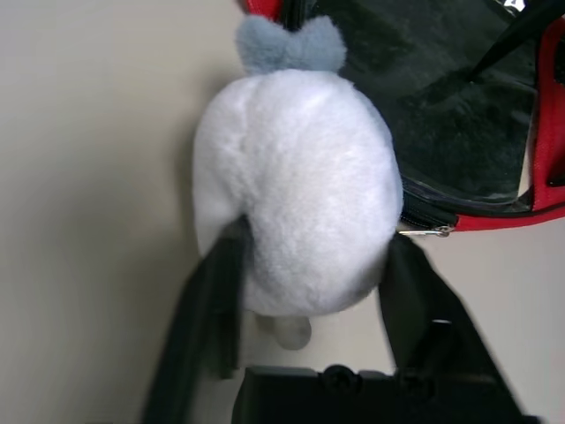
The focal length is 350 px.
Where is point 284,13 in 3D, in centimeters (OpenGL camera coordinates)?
(0.1, 11.1, -19.1)

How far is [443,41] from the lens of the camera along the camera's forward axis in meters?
0.23

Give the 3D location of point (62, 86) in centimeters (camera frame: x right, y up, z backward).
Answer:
(-10.2, 5.9, -16.0)

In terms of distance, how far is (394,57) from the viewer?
0.700 ft

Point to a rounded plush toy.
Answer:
(300, 169)

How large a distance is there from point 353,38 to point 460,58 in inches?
2.96

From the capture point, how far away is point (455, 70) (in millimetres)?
222

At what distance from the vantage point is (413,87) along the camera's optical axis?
0.21 metres

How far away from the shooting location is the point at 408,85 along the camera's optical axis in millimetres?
211

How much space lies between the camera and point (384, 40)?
215 mm

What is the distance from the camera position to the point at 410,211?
7.41 inches

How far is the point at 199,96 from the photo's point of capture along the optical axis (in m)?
0.17
